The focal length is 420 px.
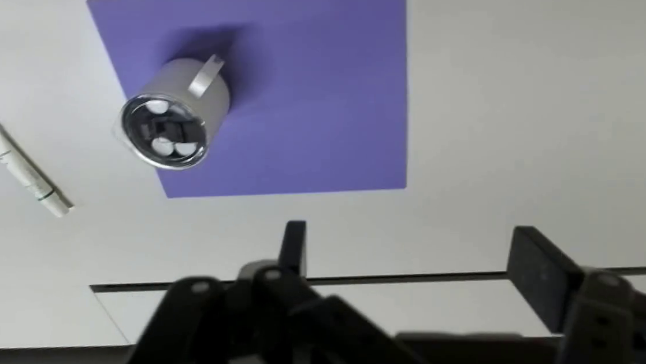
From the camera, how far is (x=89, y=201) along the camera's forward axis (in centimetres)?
60.7

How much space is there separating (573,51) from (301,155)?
0.323 meters

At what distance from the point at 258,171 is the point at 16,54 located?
296mm

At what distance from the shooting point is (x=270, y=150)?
1.760 feet

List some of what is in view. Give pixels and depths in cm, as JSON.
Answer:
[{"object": "white mug", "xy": [170, 131], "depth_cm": 42.1}]

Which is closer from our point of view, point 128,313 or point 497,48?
point 497,48

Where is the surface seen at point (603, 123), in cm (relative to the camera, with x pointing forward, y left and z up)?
(49.1, -32.8, 6.8)

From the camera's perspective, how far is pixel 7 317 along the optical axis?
0.786 meters

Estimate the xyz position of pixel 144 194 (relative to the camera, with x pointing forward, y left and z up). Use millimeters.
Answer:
(593, 247, -17)

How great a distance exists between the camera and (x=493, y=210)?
575mm

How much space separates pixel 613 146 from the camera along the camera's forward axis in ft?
1.664

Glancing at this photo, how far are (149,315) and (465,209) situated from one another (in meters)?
0.572

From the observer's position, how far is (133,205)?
0.606 meters

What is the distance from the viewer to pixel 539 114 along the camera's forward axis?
19.23 inches

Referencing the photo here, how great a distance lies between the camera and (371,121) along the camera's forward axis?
504 millimetres

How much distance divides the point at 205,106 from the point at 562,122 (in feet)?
1.319

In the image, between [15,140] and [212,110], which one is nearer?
[212,110]

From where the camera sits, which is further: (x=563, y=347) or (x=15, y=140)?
(x=15, y=140)
